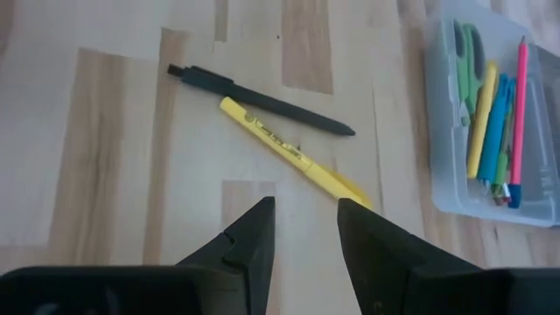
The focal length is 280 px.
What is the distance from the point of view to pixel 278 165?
0.668 ft

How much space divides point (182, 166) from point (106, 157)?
0.137ft

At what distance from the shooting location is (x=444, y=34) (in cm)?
26.6

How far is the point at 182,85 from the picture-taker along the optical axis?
0.187 meters

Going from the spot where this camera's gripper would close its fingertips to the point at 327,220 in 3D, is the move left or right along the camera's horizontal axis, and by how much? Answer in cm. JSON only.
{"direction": "right", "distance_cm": 2.4}

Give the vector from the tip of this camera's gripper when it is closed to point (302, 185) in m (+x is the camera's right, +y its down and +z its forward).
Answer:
(0.005, 0.001, 0.099)

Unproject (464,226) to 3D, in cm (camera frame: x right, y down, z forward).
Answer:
(17.4, 6.4, 27.0)

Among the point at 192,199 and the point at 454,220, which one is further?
the point at 454,220

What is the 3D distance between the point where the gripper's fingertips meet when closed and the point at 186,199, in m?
0.094

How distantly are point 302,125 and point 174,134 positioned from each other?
0.304 ft

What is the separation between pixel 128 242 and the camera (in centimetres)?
15.7

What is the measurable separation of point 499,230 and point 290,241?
23.9cm

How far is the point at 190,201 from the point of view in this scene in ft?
0.572

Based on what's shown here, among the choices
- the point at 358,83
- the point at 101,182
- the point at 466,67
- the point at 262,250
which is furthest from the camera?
the point at 466,67

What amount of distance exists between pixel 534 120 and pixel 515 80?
0.047m

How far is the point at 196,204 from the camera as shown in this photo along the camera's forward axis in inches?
6.91

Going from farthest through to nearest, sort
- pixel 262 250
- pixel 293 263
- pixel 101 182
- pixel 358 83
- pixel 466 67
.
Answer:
pixel 466 67
pixel 358 83
pixel 293 263
pixel 101 182
pixel 262 250

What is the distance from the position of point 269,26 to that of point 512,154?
273mm

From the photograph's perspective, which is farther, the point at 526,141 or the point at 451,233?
the point at 526,141

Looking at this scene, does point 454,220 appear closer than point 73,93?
No

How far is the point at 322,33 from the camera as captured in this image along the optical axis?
24.6 centimetres

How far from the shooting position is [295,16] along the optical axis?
0.237 meters

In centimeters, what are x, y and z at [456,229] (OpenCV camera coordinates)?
(16.4, 6.6, 26.4)

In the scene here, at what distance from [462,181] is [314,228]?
0.132 m

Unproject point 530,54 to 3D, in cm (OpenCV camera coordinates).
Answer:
(27.5, -11.6, 31.2)

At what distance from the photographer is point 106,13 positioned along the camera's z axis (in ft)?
0.579

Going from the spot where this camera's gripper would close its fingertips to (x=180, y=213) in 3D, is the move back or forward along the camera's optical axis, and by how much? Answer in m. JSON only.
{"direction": "forward", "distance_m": 0.062}
